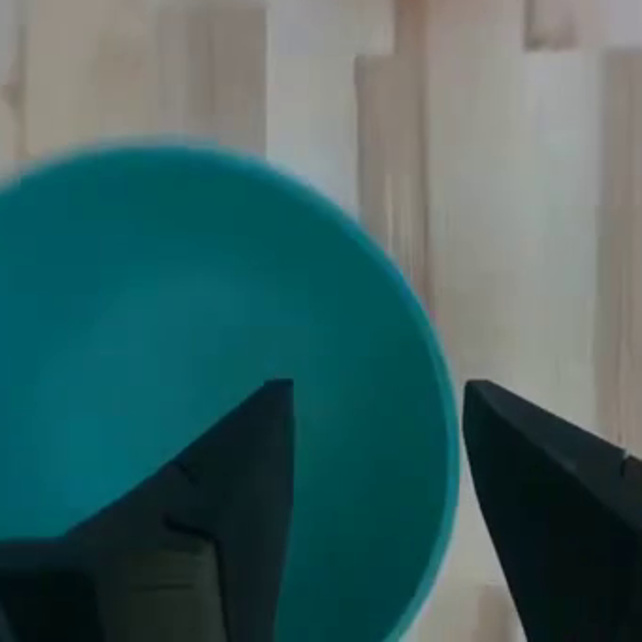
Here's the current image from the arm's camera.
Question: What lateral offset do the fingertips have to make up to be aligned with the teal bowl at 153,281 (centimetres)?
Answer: About 6.9 centimetres left, I think.

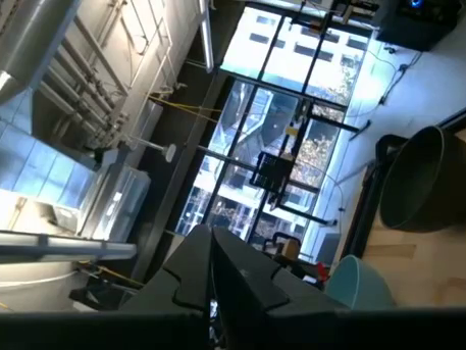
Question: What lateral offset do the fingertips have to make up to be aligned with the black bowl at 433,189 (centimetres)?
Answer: About 27.7 centimetres right, I think.

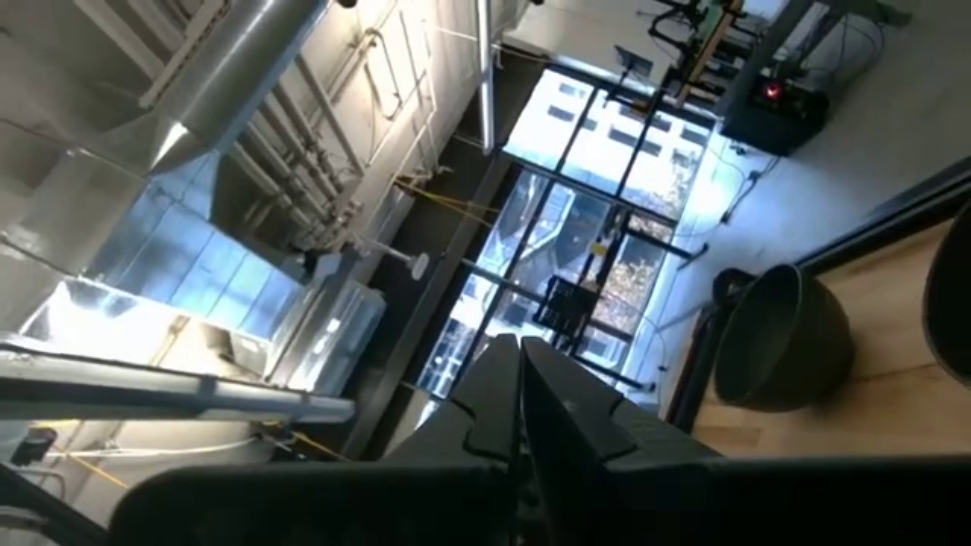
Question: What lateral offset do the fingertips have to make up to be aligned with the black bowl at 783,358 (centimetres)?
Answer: About 23.9 centimetres right, I think.

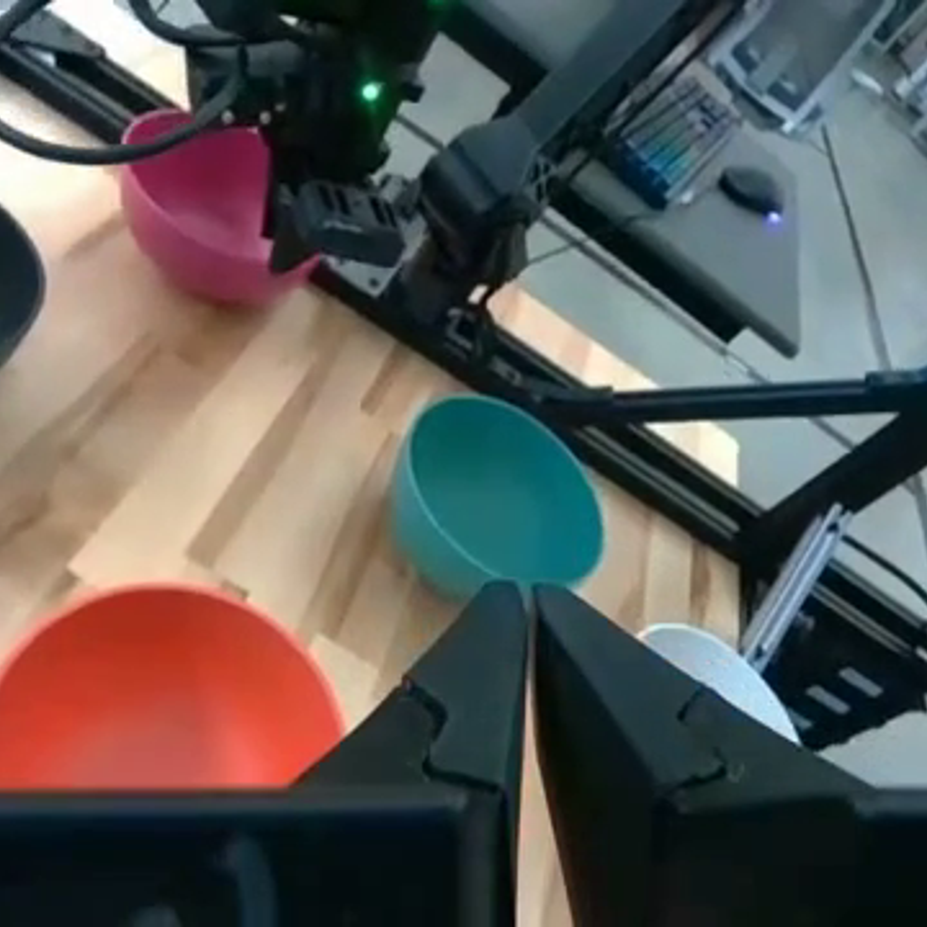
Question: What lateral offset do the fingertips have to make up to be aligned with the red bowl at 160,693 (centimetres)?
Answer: About 14.9 centimetres left, I think.

